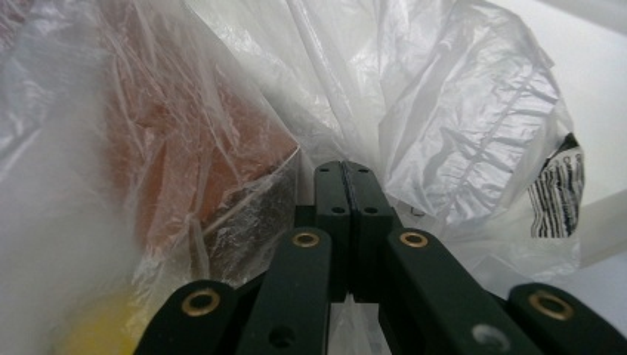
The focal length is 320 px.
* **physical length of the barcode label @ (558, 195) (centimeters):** 3.5
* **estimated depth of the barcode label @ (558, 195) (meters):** 0.125
